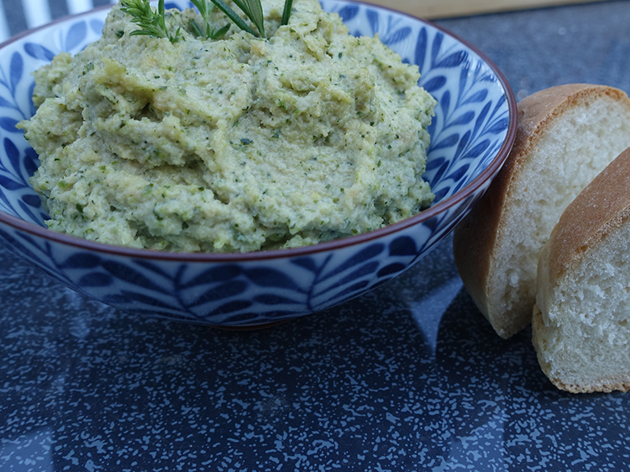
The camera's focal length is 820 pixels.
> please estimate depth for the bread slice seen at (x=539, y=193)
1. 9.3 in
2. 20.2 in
1. 9.3 in
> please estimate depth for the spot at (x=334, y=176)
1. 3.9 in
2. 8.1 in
2. 8.1 in
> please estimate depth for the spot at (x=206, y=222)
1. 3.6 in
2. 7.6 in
2. 7.6 in
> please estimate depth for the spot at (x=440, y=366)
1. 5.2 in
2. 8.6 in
2. 8.6 in
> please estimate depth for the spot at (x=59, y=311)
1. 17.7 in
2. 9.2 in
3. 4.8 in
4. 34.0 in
2. 9.2 in
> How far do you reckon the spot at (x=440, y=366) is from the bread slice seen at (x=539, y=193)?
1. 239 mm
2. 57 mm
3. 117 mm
2. 57 mm
